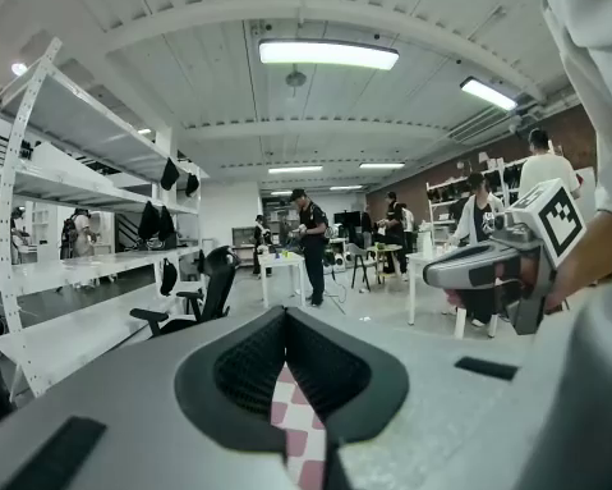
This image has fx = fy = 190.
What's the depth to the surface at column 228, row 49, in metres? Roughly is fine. 1.12 metres
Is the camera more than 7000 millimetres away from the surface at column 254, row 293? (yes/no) No
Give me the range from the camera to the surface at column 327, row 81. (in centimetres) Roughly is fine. 179 centimetres
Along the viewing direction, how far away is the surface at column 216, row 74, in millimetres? 1411 millimetres
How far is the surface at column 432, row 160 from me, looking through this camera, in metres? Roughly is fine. 4.52 metres
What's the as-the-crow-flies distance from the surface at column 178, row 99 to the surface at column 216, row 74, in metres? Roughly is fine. 0.67 metres
